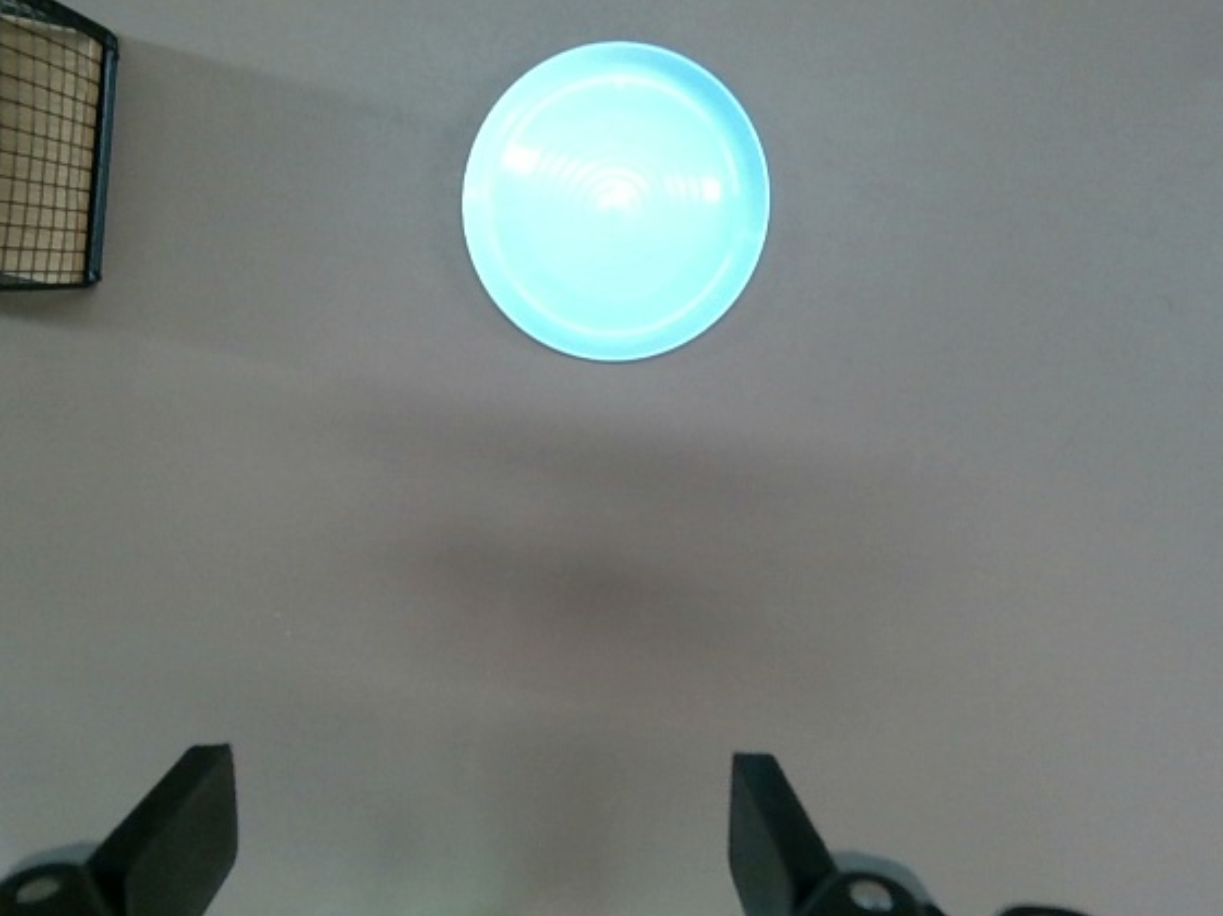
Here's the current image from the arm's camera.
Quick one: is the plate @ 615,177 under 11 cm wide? No.
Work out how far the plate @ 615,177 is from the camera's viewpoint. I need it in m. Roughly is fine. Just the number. 0.52
